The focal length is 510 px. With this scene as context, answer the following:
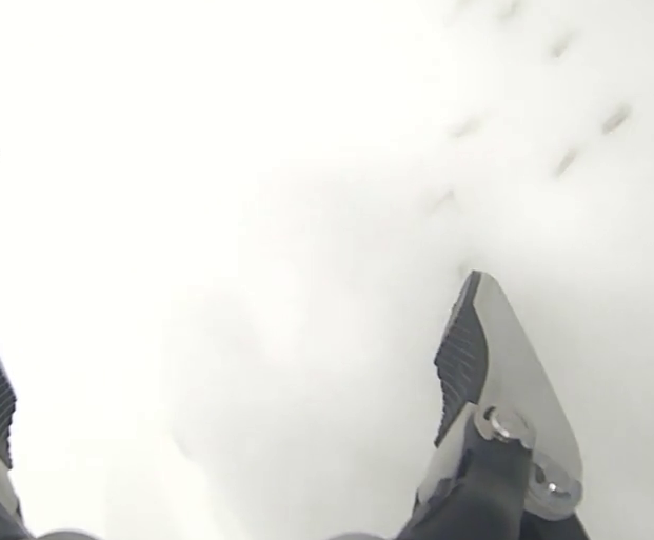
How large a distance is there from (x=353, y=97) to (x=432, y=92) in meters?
0.024

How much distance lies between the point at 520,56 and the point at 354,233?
2.58 inches

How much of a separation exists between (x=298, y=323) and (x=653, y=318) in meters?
0.087

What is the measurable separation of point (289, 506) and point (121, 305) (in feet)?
0.308

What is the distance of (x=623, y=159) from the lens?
0.443 feet

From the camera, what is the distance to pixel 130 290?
0.184 meters

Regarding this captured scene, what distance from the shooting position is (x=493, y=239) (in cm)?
14.2

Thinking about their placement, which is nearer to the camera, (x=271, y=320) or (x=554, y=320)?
(x=554, y=320)

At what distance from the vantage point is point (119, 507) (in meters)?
0.170

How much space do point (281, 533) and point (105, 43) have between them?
0.694ft

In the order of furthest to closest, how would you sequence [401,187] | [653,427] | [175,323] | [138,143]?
[138,143] → [175,323] → [401,187] → [653,427]

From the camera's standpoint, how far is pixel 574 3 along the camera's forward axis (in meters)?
0.144

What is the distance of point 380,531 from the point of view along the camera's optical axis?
0.141 m

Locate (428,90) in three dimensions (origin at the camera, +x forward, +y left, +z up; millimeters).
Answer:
(155, -29, 53)

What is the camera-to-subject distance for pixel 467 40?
15.3cm

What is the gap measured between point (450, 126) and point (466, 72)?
17 millimetres

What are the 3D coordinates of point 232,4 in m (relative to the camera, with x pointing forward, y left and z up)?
(0.187, 0.035, 0.103)

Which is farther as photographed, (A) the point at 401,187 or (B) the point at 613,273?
(A) the point at 401,187

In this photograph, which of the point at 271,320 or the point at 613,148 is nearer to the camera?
the point at 613,148

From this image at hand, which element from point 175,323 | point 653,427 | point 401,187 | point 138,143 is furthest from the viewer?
point 138,143

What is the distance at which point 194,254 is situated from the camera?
0.576ft

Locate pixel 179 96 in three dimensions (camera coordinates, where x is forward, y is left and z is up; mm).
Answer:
(190, 57, 69)

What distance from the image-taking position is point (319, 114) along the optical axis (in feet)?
0.545
